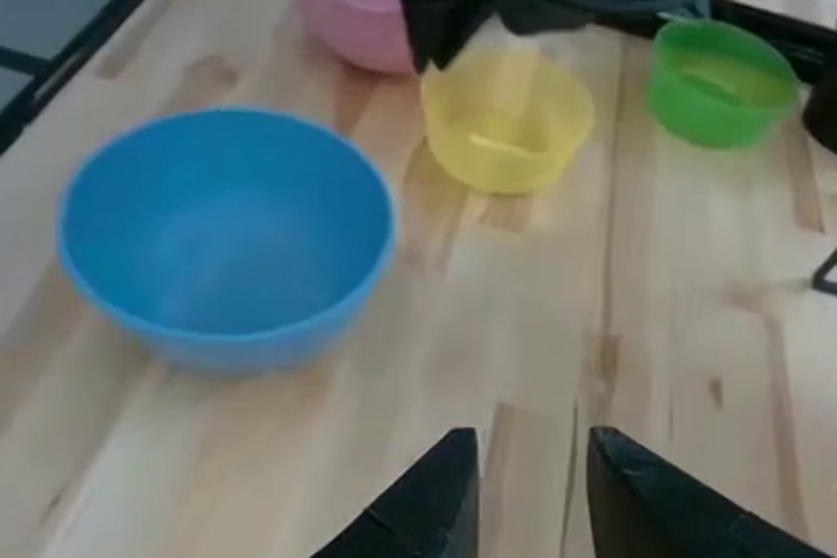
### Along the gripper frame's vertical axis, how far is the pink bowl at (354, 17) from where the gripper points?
up by 11.0 cm

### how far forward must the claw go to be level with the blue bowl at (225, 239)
28.3 cm

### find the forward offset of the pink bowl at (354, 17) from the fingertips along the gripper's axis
39.8 cm

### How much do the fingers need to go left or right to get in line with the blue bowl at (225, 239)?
left by 15.6 cm

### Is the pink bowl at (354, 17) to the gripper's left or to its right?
left

